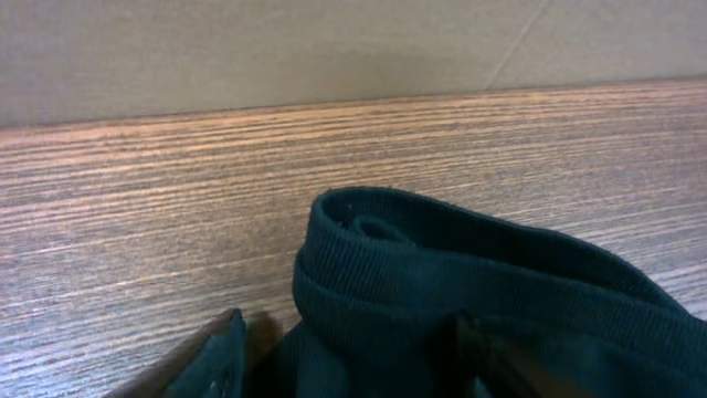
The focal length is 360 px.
Determine how far the end effector tips are from the black fabric @ column 411, row 261. (in millimetres) Leave out the unit. 24
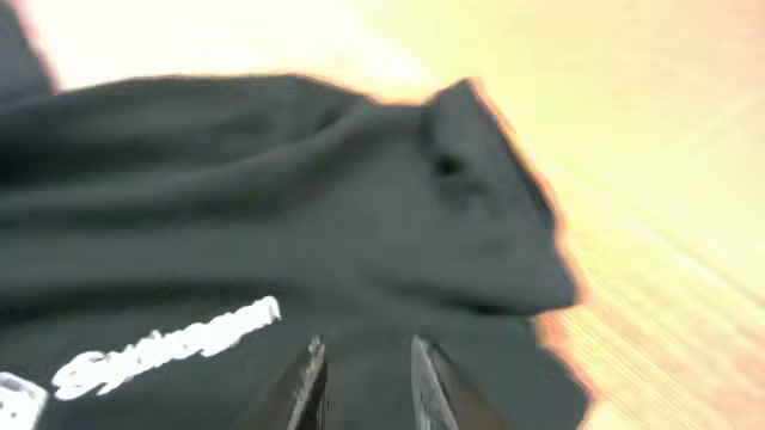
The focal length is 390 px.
Determine how far the end effector tips are from the black fabric @ column 206, row 195. (in millimetres) Leave out the unit. 105
